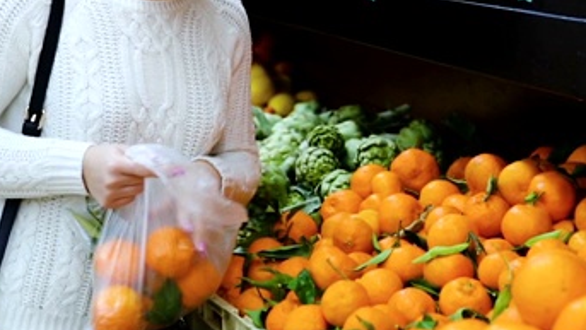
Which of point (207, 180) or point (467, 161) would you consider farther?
point (467, 161)

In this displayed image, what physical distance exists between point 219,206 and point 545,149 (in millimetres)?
898

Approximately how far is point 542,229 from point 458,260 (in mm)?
184

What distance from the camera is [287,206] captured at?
11.8ft

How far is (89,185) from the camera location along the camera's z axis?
8.16 ft

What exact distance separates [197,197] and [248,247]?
75 cm

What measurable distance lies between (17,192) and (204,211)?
37 cm

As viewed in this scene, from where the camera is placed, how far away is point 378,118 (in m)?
4.09

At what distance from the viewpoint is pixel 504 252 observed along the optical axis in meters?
2.54

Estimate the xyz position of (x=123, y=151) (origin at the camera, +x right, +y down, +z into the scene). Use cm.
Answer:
(-32, -3, 247)

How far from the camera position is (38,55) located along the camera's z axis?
2.58 meters

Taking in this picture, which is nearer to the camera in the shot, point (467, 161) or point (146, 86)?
point (146, 86)

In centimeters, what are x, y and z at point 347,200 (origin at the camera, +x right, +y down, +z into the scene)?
(14, 9, 326)

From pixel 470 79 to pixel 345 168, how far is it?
454mm

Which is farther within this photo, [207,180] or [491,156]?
[491,156]

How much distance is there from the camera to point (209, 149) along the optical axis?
2.81m

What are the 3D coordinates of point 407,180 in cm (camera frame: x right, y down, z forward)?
(29, 4, 330)

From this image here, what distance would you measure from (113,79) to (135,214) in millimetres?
312

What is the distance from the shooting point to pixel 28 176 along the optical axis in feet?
8.23

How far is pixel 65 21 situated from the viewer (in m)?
2.60

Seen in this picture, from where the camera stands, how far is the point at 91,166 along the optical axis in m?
2.47
